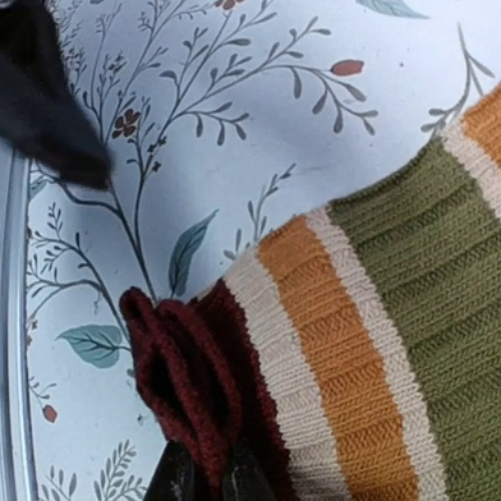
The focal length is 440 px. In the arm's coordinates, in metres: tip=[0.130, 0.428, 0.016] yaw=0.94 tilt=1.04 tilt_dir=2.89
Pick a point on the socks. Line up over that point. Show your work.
Socks: pixel (432, 300)
Where the gripper would land: (230, 453)
Gap right in the picture ≈ 0.054 m
Gap up in the picture ≈ 0.026 m
Picture right, in the arm's axes = (cos(yaw), sin(yaw)) = (cos(0.94), sin(0.94)) = (0.590, 0.808)
Picture up, in the arm's axes = (-sin(yaw), cos(yaw)) = (-0.808, 0.590)
Move = gap right × picture right + gap up × picture up = 0.054 × (0.590, 0.808) + 0.026 × (-0.808, 0.590) = (0.011, 0.059) m
Target = tip + move = (0.130, 0.428) + (0.011, 0.059) = (0.141, 0.487) m
Distance to move = √(0.011² + 0.059²) = 0.060 m
Lined up before moving (within 0.02 m)? 0.060 ≥ 0.02, so no
